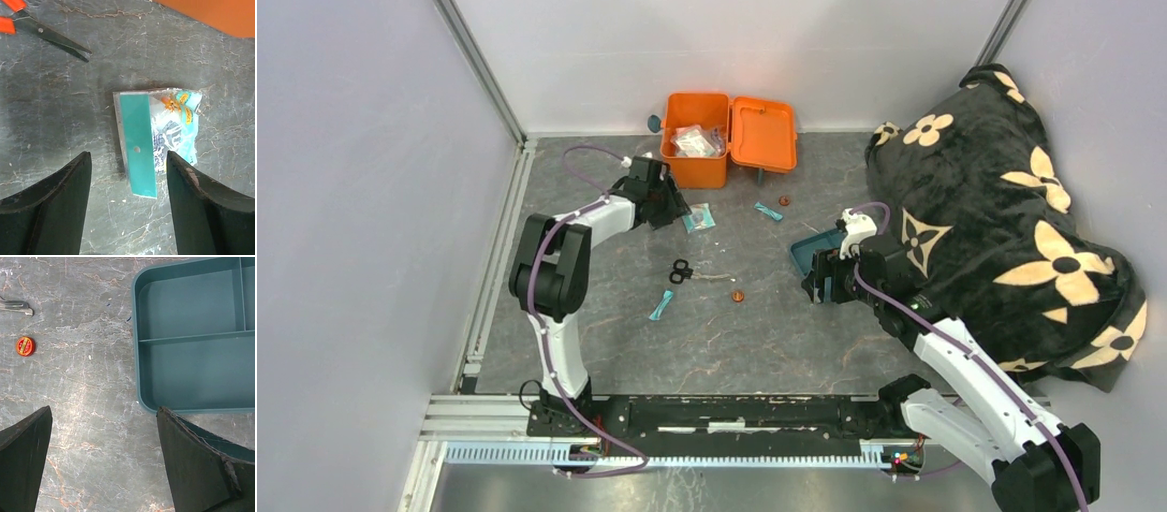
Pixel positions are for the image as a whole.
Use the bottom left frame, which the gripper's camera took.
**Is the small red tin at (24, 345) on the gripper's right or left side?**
My answer: left.

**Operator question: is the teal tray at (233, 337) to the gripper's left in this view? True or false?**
False.

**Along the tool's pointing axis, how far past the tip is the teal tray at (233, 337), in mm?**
It's 111mm.

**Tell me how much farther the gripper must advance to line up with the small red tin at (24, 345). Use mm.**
146mm from the fingertips.

